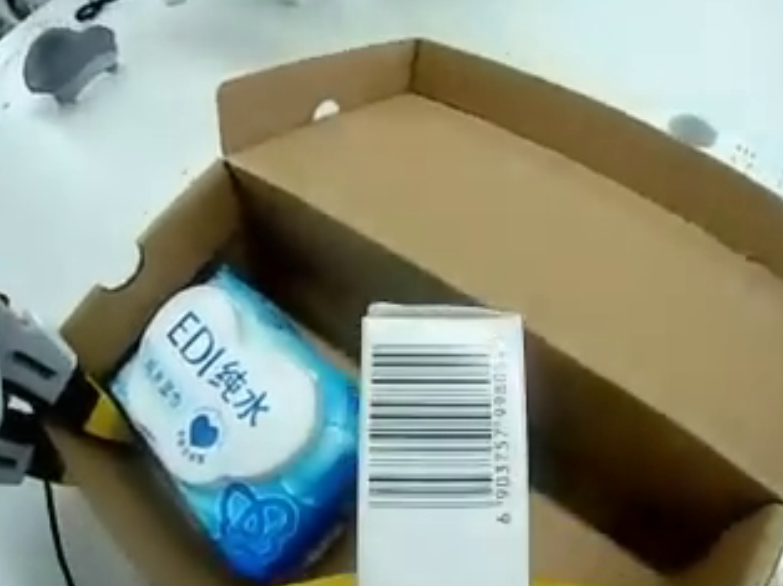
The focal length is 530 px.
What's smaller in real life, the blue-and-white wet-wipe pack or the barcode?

barcode

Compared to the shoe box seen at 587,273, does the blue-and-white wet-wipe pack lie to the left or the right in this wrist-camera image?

left

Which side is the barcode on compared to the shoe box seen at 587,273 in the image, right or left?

left

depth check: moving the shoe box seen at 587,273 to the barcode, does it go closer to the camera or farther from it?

closer

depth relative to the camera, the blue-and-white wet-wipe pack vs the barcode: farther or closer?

farther

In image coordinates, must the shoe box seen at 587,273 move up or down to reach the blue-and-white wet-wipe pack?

down

